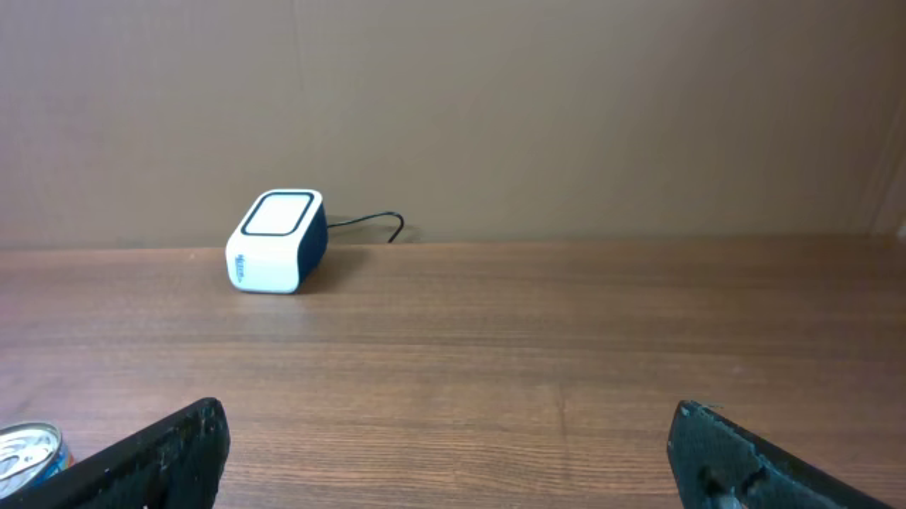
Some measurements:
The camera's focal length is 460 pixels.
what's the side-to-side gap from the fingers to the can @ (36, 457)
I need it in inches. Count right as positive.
-10.3
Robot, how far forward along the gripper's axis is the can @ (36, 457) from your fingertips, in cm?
13.5
